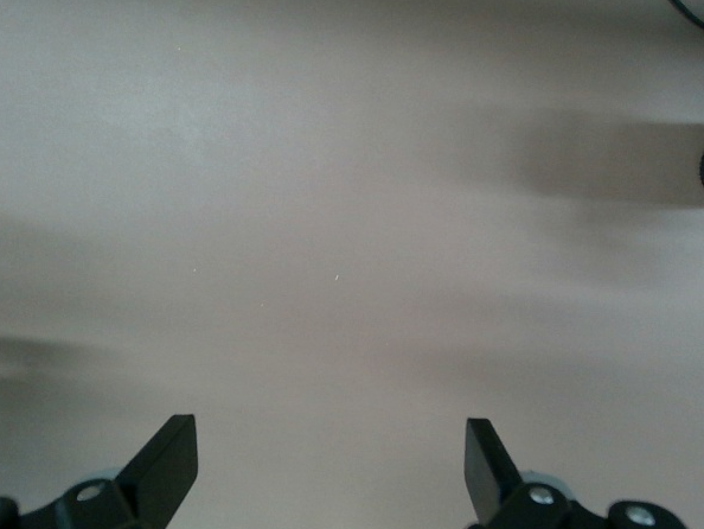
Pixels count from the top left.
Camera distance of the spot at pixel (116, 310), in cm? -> 57.7
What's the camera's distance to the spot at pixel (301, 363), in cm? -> 57.7
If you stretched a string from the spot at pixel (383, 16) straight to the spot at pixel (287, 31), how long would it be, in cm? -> 11.1
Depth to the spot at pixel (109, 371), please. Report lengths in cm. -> 58.9
